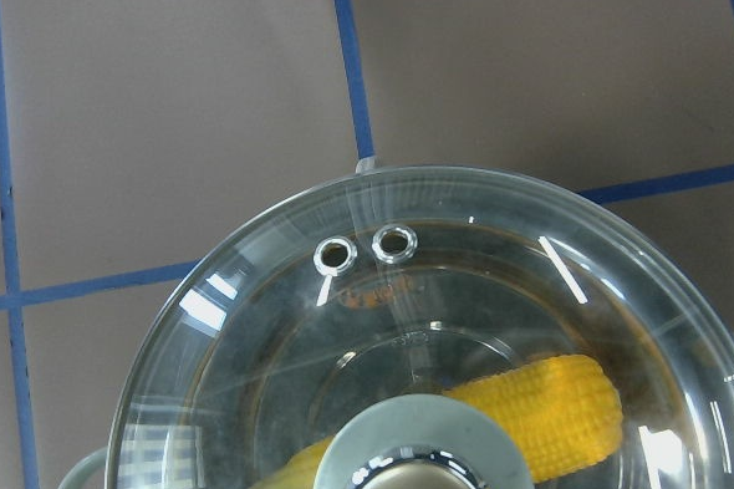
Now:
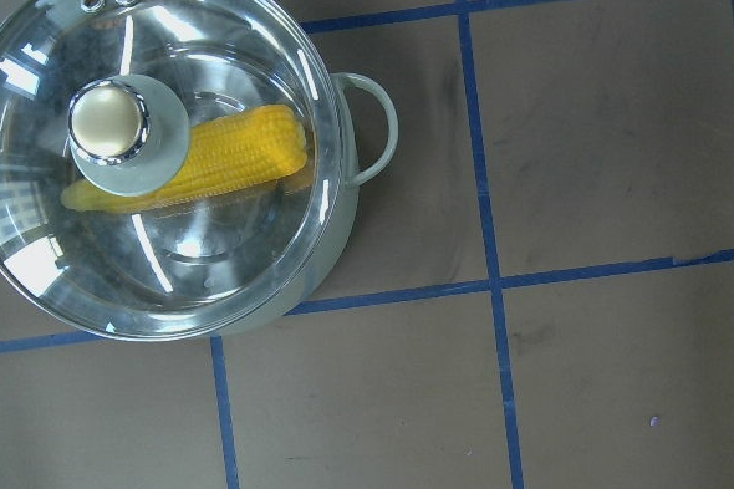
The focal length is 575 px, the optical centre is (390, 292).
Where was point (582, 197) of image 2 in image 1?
out of view
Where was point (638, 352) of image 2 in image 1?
out of view
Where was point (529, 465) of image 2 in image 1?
out of view
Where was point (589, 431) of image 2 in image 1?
out of view
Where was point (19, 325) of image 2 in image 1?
out of view
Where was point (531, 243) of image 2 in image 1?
out of view
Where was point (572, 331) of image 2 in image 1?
out of view
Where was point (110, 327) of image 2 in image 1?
out of view
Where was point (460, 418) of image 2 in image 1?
out of view
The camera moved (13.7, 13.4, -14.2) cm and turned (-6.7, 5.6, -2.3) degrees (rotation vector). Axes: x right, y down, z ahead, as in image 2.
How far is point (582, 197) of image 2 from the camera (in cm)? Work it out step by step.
Same point in image 1: out of view, so can't triangulate
Depth by eye ≈ 48.8 cm
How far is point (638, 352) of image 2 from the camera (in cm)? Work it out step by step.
Same point in image 1: out of view, so can't triangulate
Depth by eye ≈ 49.1 cm
